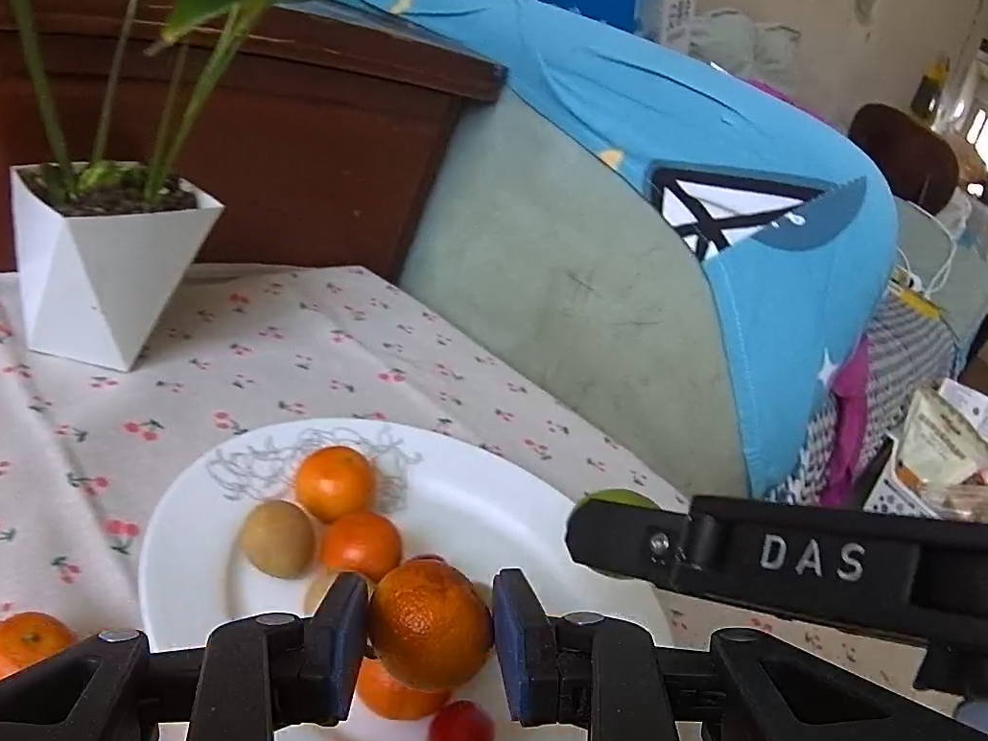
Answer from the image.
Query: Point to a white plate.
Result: (503, 493)
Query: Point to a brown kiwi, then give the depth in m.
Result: (277, 538), 0.24m
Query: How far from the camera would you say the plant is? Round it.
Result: Estimated at 0.29m.
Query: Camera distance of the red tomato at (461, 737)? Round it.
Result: Looks like 0.20m.
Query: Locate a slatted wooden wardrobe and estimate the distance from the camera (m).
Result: I can't answer that: there isn't a slatted wooden wardrobe in the photo.
